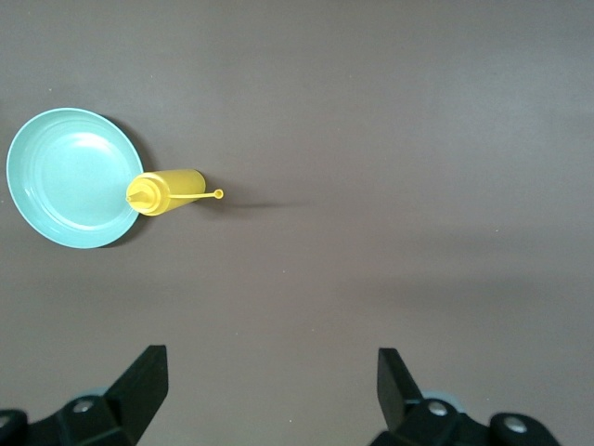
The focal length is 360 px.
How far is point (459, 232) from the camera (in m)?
0.53
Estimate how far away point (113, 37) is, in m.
0.49
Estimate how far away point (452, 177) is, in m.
0.52
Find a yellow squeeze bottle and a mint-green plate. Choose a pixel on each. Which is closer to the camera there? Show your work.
Yellow squeeze bottle: at (166, 192), depth ≈ 39.3 cm
Mint-green plate: at (70, 177), depth ≈ 52.4 cm
Compare the depths: 39.3 < 52.4
Closer: yellow squeeze bottle
